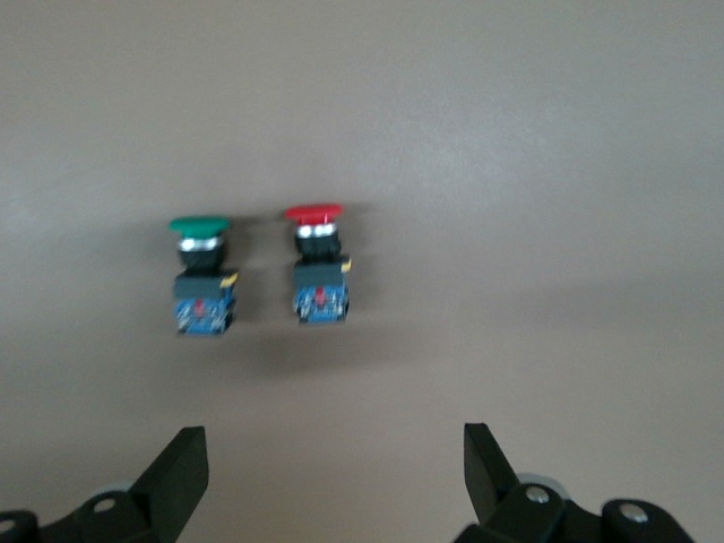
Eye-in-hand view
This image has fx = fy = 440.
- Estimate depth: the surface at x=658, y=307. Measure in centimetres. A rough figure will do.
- 32 centimetres.
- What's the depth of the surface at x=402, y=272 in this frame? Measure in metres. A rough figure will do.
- 0.32 metres.
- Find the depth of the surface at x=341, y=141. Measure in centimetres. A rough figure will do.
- 30 centimetres.
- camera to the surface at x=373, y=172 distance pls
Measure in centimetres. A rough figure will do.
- 31 centimetres.
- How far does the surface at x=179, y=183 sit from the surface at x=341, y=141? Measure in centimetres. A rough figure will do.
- 12 centimetres.
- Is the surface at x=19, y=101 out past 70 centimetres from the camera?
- No.
